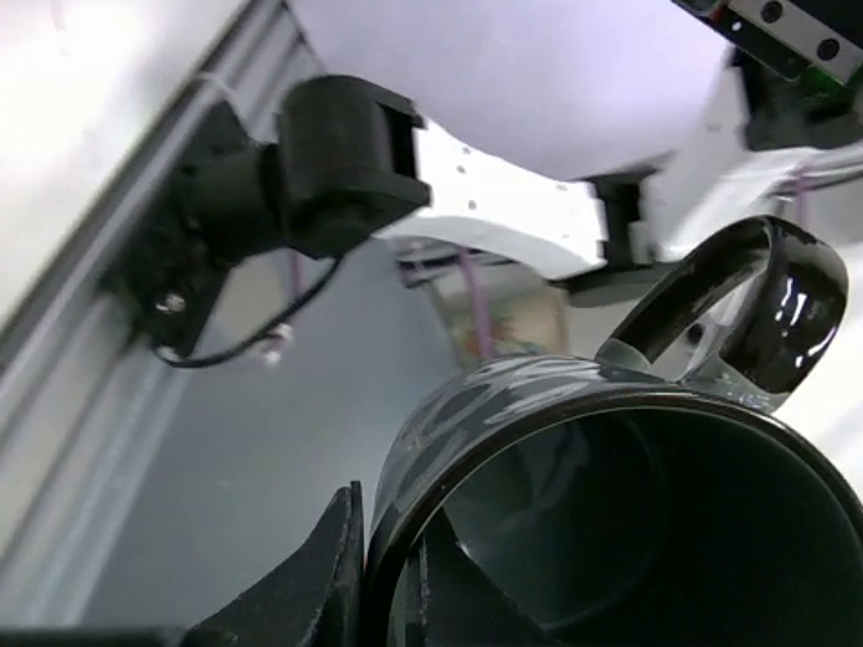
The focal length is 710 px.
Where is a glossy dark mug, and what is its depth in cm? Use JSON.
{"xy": [638, 509], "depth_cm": 17.3}
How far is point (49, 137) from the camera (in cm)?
35.3
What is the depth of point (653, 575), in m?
0.170
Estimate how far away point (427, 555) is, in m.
0.103
